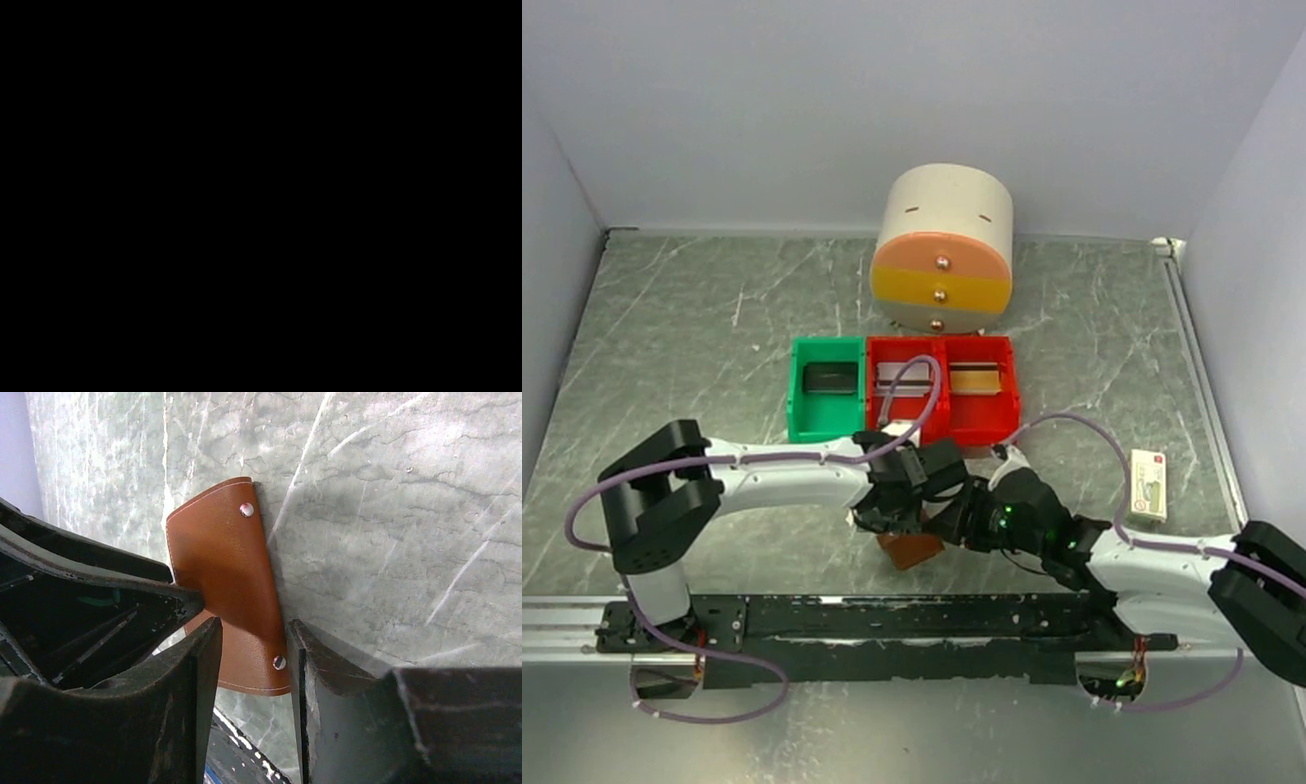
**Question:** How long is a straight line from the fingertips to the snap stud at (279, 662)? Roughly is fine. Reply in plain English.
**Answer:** Measured at the fingertips, my distance to the snap stud at (279, 662) is 1 inch.

